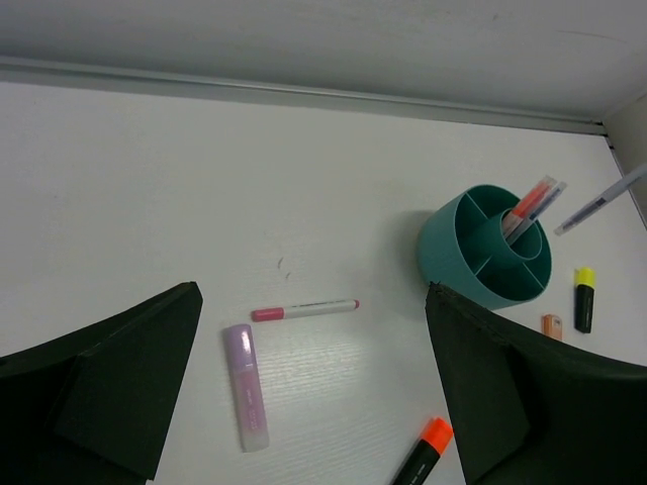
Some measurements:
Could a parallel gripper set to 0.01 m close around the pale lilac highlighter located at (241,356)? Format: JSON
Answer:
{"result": false}
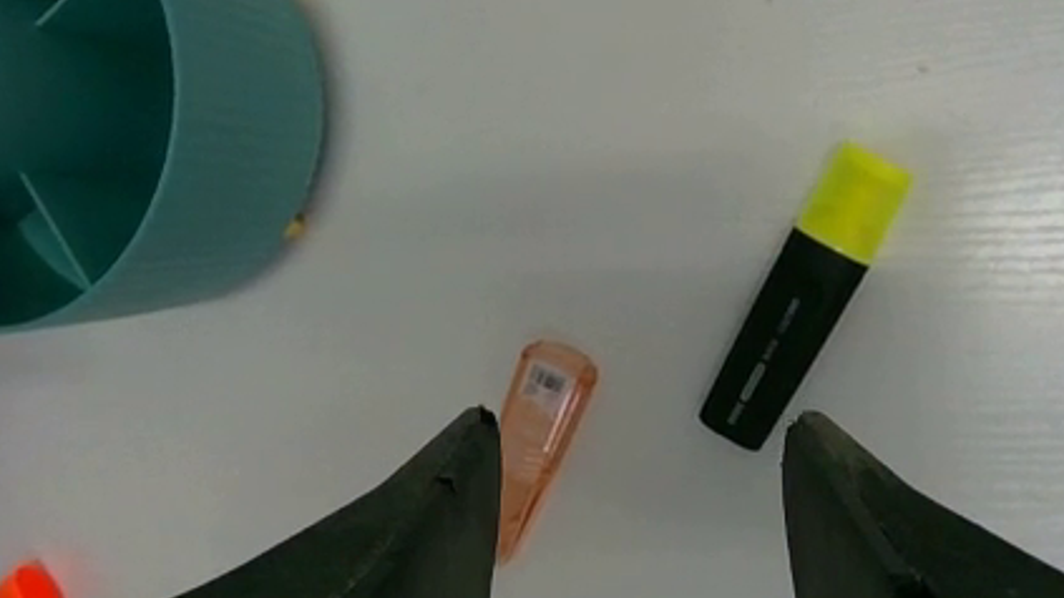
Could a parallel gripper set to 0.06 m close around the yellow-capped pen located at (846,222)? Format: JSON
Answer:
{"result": true}
